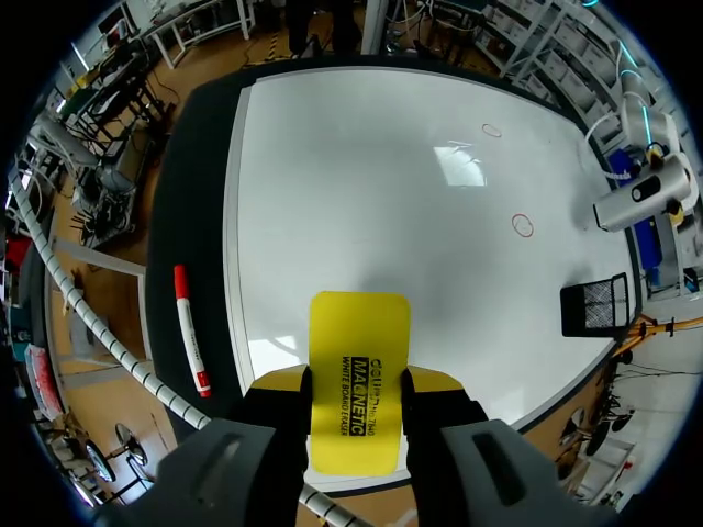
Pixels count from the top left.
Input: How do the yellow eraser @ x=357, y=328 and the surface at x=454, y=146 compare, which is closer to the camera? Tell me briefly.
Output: The yellow eraser @ x=357, y=328, it seems.
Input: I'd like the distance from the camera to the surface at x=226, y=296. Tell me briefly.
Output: About 20.4 cm.
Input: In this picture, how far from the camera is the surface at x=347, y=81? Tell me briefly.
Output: 26.8 cm, roughly.
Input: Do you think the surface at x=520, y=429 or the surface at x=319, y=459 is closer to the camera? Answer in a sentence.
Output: The surface at x=319, y=459 is nearer.
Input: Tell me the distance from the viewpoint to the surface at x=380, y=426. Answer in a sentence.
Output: It's 9.5 cm away.
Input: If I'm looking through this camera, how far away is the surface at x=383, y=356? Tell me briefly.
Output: Approximately 10.4 cm.
